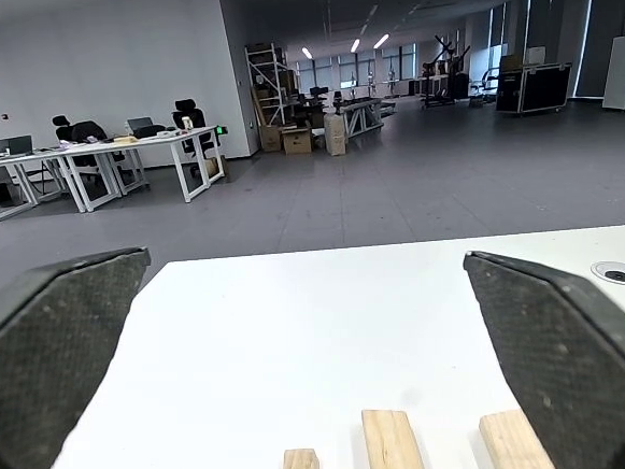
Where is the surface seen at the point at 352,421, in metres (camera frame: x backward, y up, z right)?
(-0.282, -0.164, 0.035)

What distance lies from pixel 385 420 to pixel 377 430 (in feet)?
0.039

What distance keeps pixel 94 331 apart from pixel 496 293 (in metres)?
0.097

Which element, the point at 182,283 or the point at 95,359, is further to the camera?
the point at 182,283

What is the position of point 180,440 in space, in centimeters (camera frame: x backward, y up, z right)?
(-29.3, -18.8, -12.0)

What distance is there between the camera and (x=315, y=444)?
268 millimetres

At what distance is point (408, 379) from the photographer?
1.026 feet

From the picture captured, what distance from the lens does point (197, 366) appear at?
0.377 metres

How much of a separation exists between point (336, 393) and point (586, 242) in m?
0.457

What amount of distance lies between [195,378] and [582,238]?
594 millimetres

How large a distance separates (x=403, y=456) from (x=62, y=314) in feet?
0.807

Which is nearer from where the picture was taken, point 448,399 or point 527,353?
point 527,353

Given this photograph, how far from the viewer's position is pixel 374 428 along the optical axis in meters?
0.253

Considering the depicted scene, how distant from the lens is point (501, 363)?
8.0cm

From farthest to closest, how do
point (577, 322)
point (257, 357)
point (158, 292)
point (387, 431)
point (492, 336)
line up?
point (158, 292)
point (257, 357)
point (387, 431)
point (492, 336)
point (577, 322)

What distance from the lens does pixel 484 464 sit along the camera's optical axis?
0.771 ft

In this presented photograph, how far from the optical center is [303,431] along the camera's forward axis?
0.281 m

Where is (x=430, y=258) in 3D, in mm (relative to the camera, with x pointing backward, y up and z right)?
(-514, -39, 188)

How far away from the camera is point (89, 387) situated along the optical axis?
0.240 ft

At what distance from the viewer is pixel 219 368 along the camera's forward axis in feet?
1.216

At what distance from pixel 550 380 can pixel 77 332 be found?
9.7 centimetres

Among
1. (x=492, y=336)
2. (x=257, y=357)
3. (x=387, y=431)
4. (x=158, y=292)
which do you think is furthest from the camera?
(x=158, y=292)

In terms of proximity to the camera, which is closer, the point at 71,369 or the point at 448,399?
the point at 71,369
